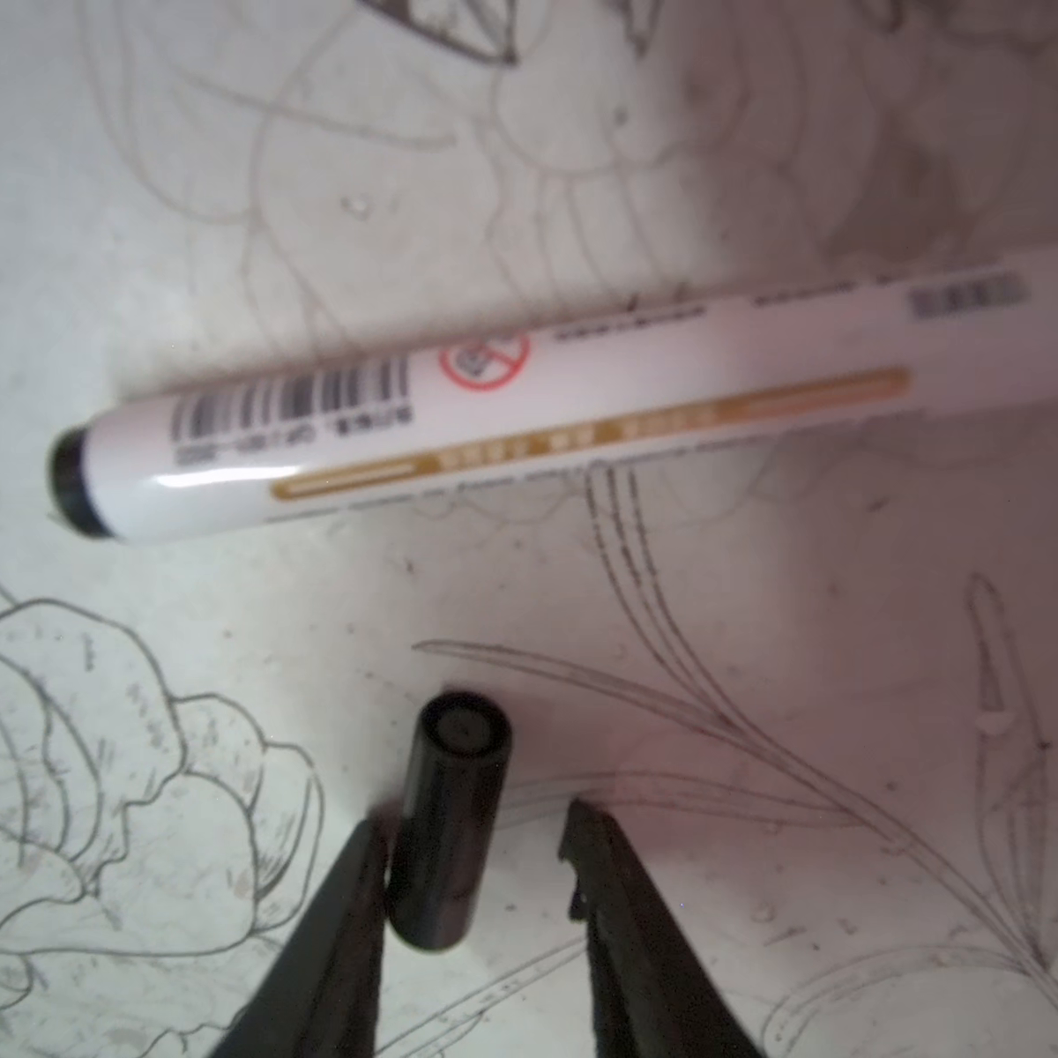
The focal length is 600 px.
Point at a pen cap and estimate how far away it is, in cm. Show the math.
Pixel: (463, 736)
Endpoints: (402, 811), (492, 830)
Apparent span = √((492 - 402)² + (830 - 811)²) = 92 px
True span ≈ 1.3 cm
Distance = focal length · true span / apparent span = 600 · 1.3 / 92 = 8.5 cm
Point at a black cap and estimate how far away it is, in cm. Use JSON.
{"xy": [69, 490], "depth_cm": 6.1}
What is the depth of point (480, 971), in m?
0.11
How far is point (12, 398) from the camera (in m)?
0.07
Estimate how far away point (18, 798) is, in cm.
9.5
